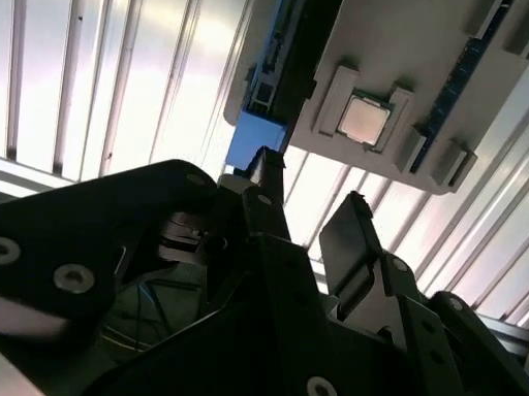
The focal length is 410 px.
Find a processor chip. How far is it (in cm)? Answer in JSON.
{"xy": [364, 120], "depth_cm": 32.2}
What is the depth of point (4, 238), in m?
0.067
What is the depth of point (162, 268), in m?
0.102
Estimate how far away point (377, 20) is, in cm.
29.4
